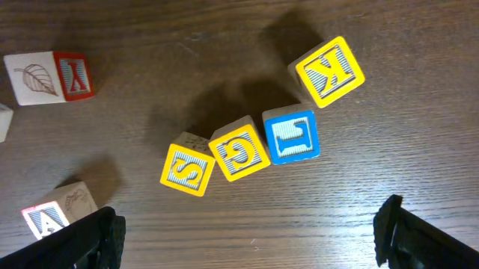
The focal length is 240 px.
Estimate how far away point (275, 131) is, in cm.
14.9
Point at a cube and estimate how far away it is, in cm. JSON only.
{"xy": [67, 205], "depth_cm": 17.6}
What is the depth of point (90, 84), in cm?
17.4
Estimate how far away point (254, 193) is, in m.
0.194
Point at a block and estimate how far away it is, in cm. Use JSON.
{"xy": [49, 74], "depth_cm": 14.5}
